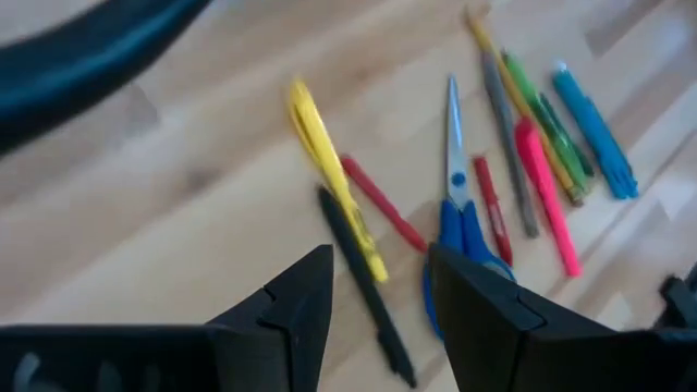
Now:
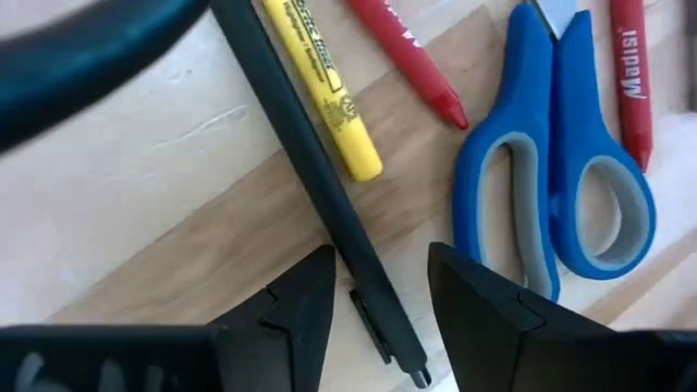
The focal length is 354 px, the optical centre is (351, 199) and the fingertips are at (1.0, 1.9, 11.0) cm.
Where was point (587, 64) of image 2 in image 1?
[475, 222]
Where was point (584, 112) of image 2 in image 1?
[476, 240]
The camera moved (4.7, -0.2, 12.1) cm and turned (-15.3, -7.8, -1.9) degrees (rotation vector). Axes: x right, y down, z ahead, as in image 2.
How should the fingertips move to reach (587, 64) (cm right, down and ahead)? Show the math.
Match in image 1: (475, 222)
Lens distortion: small
Corrected for the turn = (475, 222) rotated by (15.3, 7.8, 1.9) degrees = (536, 130)
Disparity in y = 130 − 64 = 66 px
Pixels from centre = 130 − 199 = -69 px
Depth = (focal length × move down − pixels from centre × move ahead) ÷ disparity = (354 × (-0.2) − (-69) × 12.1) ÷ 66 = (-70.8 − (-834.9)) ÷ 66 = 764.1 ÷ 66 = 11.6 cm
Right of the camera ≈ 7.9 cm
Down from the camera ≈ -4.5 cm
Offset = (right, down, depth) − fingertips = (7.9, -4.5, 11.6) − (1.0, 1.9, 11.0) = (6.9, -6.4, 0.6) cm
If I closed now, would that point be between the fingertips? no
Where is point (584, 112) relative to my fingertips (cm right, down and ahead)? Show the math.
Match in image 1: (476, 240)
Lens distortion: small
Corrected for the turn = (476, 240) rotated by (15.3, 7.8, 1.9) degrees = (534, 150)
Disparity in x = 534 − 584 = -50 px
Pixels from centre = 534 − 351 = 183 px
Depth = (focal length × move right − pixels from centre × move ahead) ÷ disparity = (354 × 4.7 − 183 × 12.1) ÷ (-50) = (1663.8 − 2214.3) ÷ (-50) = -550.5 ÷ (-50) = 11.0 cm
Right of the camera = (x − centre x) × depth ÷ focal length = (584 − 351) × 11.0 ÷ 354 = 7.2 cm
Down from the camera = (y − centre y) × depth ÷ focal length = (112 − 199) × 11.0 ÷ 354 = -2.7 cm
Offset = (right, down, depth) − fingertips = (7.2, -2.7, 11.0) − (1.0, 1.9, 11.0) = (6.2, -4.6, 0.0) cm
If I closed now, would that point be between the fingertips? no
